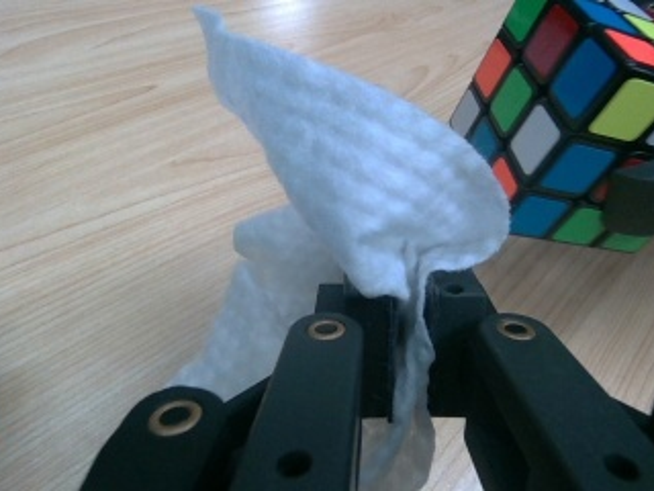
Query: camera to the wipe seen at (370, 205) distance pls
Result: About 3.3 inches.
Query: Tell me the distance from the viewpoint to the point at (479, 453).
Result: About 2.9 inches.
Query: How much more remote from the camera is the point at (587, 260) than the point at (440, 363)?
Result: About 5.2 inches.
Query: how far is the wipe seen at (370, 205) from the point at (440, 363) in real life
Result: About 1.2 inches.
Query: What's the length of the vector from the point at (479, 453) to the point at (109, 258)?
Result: About 5.8 inches.
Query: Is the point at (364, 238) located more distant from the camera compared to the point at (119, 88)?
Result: Nope.
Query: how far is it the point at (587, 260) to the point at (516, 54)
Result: About 5.1 inches.
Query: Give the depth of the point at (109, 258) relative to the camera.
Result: About 6.7 inches.
